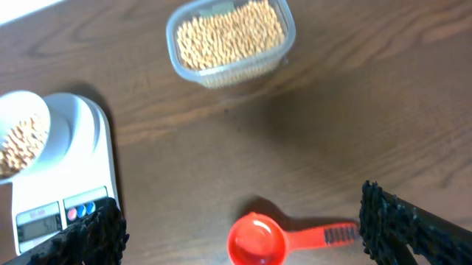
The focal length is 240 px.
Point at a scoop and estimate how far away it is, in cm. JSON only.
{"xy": [261, 244], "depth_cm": 28.2}
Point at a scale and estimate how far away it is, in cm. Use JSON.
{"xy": [60, 193], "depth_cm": 32.9}
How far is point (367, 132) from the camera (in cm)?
30.8
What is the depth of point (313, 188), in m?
0.30
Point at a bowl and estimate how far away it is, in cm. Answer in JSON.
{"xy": [23, 105], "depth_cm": 32.8}
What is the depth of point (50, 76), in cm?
42.5
